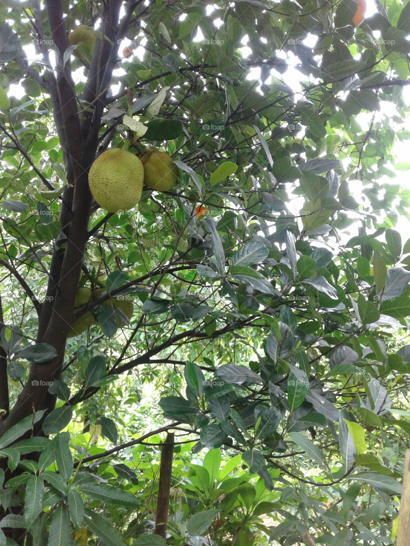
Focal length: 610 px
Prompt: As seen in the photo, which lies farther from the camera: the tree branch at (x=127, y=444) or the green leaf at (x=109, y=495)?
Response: The tree branch

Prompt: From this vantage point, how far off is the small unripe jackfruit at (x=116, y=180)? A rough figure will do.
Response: 2.4m

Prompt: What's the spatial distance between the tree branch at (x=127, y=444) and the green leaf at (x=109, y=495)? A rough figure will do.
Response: 0.3m

